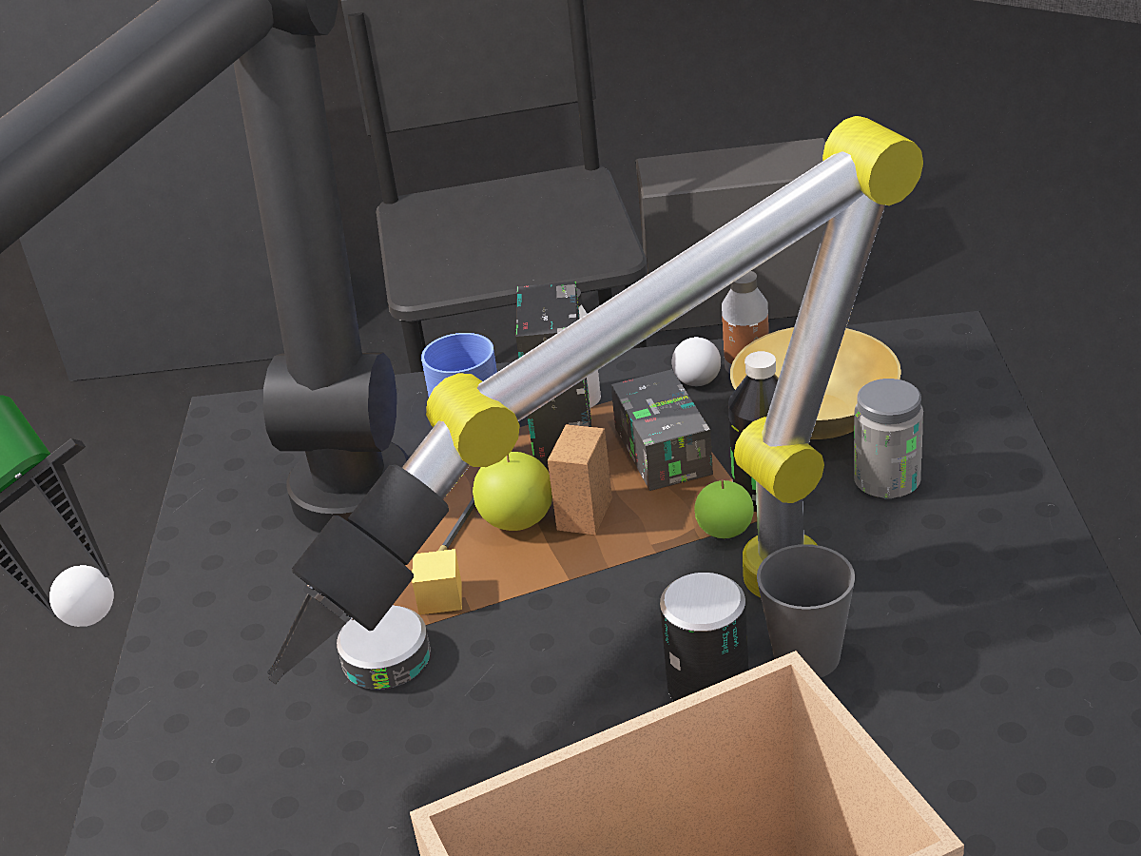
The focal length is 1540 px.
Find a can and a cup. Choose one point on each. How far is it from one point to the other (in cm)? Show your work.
Can: pixel (703, 632), depth: about 130.6 cm
Cup: pixel (806, 587), depth: about 141.0 cm
Difference across the image: about 10.8 cm
Depth difference = 141.0 - 130.6 = 10.4 cm
Straight-line distance = sqrt(difference across the image^2 + depth difference^2) = sqrt(10.8^2 + 10.4^2) = 15.0 cm
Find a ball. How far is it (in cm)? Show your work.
Pixel: (81, 595)
Edge pixels: (49, 596), (112, 596)
Size in the image = 112 - 49 = 63 px
Actual size: about 4.2 cm
Depth = focal length * actual size / size in the image = 1540 * 4.2 / 63 = 102.7 cm
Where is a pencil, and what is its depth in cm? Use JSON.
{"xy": [457, 526], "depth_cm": 160.8}
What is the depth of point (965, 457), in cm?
162.9
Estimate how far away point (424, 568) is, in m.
1.505
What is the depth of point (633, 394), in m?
1.677
